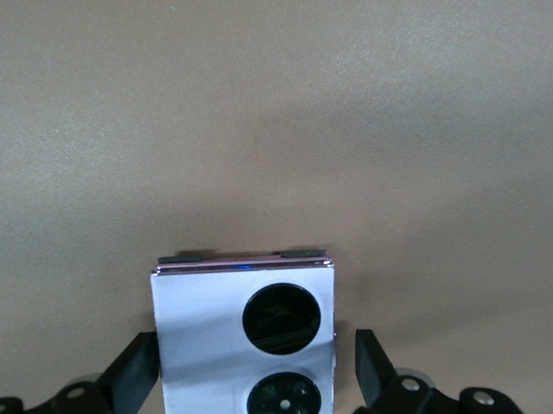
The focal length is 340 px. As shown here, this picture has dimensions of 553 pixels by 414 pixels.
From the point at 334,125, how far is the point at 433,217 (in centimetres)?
6.1

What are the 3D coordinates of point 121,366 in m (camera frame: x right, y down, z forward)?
(-0.057, 0.057, 0.120)

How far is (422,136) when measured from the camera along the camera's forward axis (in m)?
0.142

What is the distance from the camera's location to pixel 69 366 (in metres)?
0.148

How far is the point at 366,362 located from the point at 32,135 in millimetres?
157

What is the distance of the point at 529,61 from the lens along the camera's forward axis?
14.0cm

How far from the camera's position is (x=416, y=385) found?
0.335 feet

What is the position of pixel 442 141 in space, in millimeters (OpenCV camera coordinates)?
(70, -30, 143)

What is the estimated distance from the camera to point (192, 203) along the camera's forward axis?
0.139 meters

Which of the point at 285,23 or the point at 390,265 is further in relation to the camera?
the point at 390,265

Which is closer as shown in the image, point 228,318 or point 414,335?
point 228,318

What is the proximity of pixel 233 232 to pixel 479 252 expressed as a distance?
11.2cm

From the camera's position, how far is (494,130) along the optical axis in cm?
14.3

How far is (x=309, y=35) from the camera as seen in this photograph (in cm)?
13.1

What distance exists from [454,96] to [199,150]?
0.358 feet

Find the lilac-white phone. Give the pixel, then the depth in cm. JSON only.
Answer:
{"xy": [203, 332], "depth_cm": 13.7}

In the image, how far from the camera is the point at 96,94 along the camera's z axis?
0.420 feet
